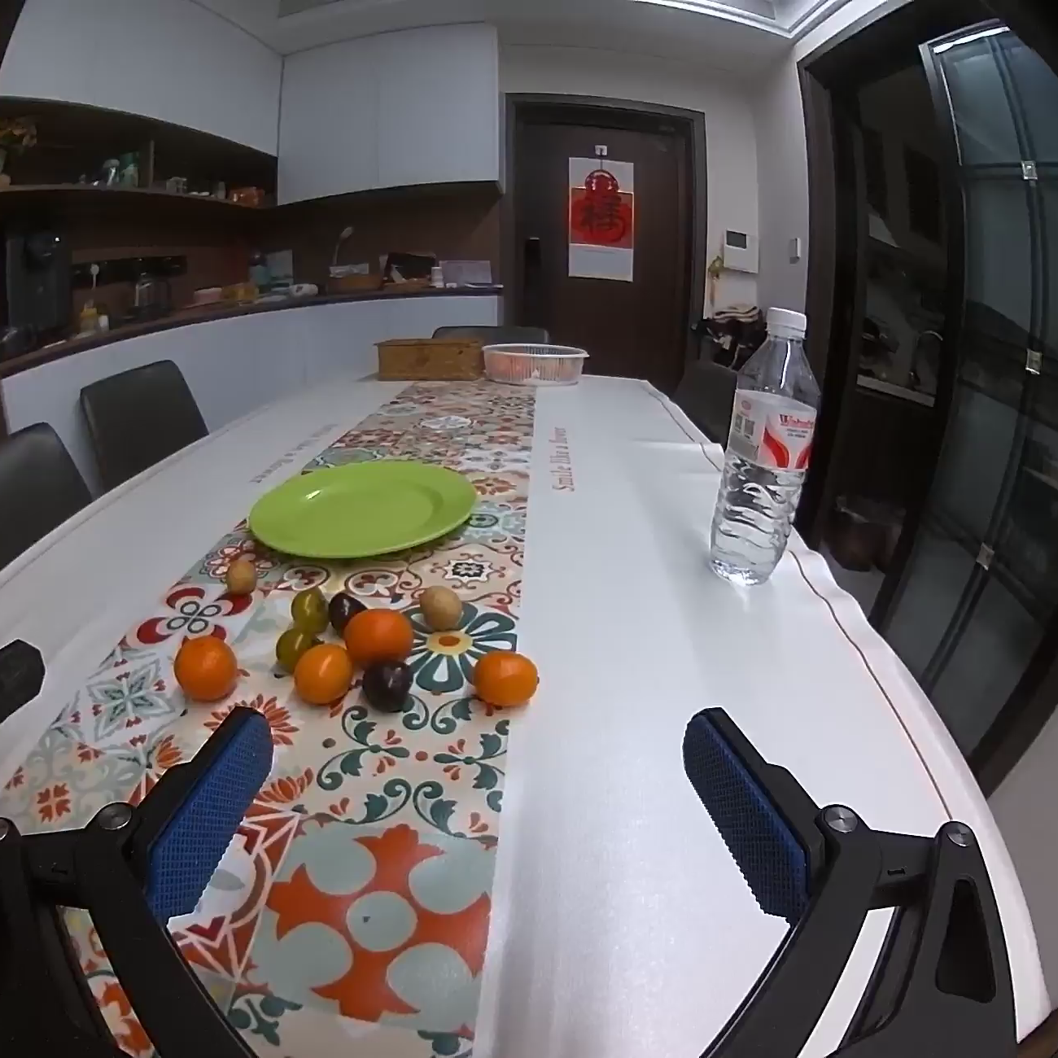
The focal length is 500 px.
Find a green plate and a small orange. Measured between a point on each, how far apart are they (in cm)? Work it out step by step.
Green plate: at (387, 504), depth ≈ 49.4 cm
Small orange: at (504, 677), depth ≈ 25.8 cm
Difference in the image plane ≈ 15.7 cm
Depth difference = 49.4 − 25.8 = 23.6 cm
Total distance = √(difference in the image plane² + depth difference²) = √(15.7² + 23.6²) = 28.3 cm
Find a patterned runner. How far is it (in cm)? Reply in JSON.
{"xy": [338, 931], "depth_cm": 15.3}
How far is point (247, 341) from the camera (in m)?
1.59
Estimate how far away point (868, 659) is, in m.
0.28
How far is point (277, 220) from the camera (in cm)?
196.1
